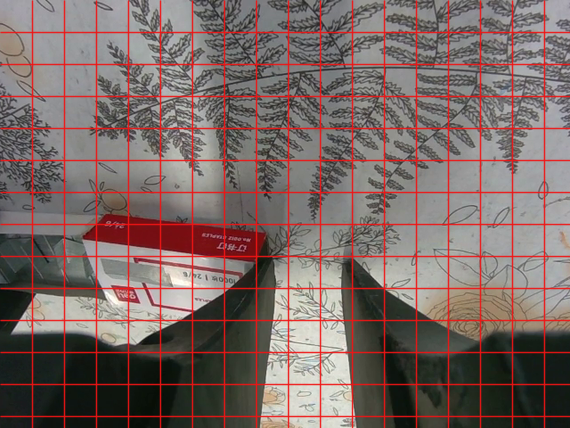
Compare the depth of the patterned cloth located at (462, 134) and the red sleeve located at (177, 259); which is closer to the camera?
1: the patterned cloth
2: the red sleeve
1
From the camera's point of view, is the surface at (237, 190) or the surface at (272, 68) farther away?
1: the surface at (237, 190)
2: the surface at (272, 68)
1
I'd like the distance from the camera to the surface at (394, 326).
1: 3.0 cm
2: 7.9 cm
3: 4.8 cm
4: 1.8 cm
2
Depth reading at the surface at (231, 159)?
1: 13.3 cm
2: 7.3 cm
1
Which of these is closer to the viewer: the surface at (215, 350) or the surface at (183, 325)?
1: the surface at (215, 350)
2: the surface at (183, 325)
1
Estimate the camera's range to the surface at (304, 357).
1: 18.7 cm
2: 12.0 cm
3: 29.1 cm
1
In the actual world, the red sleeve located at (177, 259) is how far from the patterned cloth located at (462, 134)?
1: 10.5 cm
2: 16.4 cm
1
